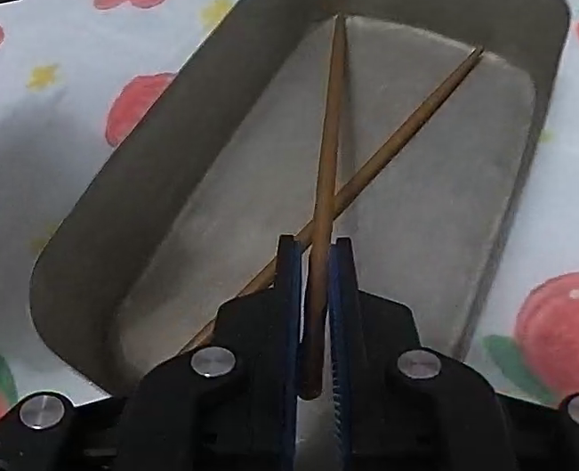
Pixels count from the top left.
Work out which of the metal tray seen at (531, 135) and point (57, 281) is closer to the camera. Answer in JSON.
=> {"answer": "point (57, 281)"}
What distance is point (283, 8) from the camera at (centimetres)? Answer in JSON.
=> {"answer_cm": 22.5}
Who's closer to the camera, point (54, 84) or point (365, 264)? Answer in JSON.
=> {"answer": "point (365, 264)"}
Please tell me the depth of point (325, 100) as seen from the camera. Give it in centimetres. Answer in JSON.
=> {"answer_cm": 23.5}
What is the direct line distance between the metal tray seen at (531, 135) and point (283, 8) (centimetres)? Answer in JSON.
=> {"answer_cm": 12.1}
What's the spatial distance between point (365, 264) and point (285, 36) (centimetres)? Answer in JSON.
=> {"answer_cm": 11.1}
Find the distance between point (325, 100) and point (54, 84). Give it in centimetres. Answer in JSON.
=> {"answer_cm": 14.6}
